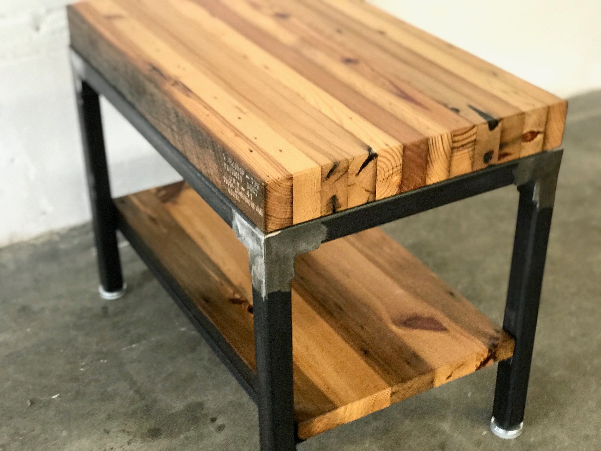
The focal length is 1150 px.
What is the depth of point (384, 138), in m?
1.654
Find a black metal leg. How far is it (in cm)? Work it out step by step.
Pixel: (522, 307)
Edge pixels: (505, 437), (539, 184)
Apparent size = √((539 - 505)² + (437 - 184)²) = 255 px
Actual size ≈ 41.6 cm
Depth = focal length · actual size / apparent size = 1150 · 41.6 / 255 = 187.6 cm
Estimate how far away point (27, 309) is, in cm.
238.5
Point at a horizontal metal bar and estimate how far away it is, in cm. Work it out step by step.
Pixel: (416, 201)
Edge pixels: (292, 226), (517, 165)
Apparent size = √((517 - 292)² + (226 - 165)²) = 233 px
Actual size ≈ 34.3 cm
Depth = focal length · actual size / apparent size = 1150 · 34.3 / 233 = 169.3 cm
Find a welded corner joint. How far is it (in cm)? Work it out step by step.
Pixel: (276, 251)
Edge pixels: (249, 261), (325, 234)
Apparent size = √((325 - 249)² + (261 - 234)²) = 81 px
Actual size ≈ 11.5 cm
Depth = focal length · actual size / apparent size = 1150 · 11.5 / 81 = 163.3 cm
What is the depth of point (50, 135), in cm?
253.2
